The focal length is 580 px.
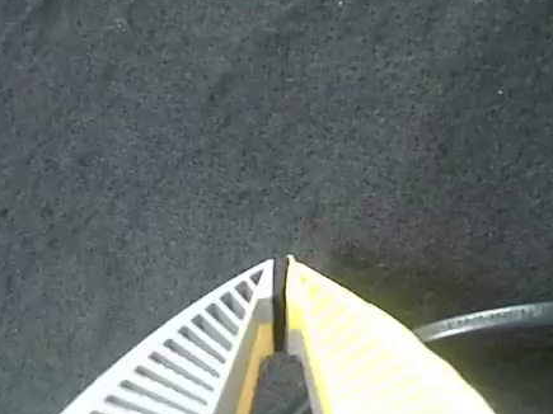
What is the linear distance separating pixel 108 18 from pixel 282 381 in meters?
0.103

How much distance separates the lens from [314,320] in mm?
107

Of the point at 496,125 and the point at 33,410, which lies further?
the point at 33,410

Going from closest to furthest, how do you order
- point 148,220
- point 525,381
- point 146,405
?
point 146,405, point 525,381, point 148,220

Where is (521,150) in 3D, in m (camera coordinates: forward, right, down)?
(0.120, 0.052, -0.012)

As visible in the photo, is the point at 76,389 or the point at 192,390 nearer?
the point at 192,390

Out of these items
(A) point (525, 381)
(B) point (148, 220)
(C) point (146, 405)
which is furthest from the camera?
(B) point (148, 220)

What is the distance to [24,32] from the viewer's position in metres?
0.162

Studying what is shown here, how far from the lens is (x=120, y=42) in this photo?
0.152 meters

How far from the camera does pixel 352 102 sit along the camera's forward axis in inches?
5.19

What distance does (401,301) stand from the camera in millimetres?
129

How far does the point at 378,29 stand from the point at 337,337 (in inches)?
2.77

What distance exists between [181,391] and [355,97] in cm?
7.5

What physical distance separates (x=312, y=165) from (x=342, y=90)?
0.019m

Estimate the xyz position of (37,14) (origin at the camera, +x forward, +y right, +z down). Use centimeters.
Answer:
(16.1, -6.5, -5.3)

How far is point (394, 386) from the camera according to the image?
0.293 ft

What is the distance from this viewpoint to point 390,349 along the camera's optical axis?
9.6cm

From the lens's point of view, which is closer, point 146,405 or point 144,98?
point 146,405

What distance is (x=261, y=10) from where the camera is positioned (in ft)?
0.457

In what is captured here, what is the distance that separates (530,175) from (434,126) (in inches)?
0.90

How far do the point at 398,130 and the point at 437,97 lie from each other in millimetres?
11

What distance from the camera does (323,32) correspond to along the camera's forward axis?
134 millimetres

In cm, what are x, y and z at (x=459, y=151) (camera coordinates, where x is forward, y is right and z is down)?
(12.4, 4.0, -1.2)
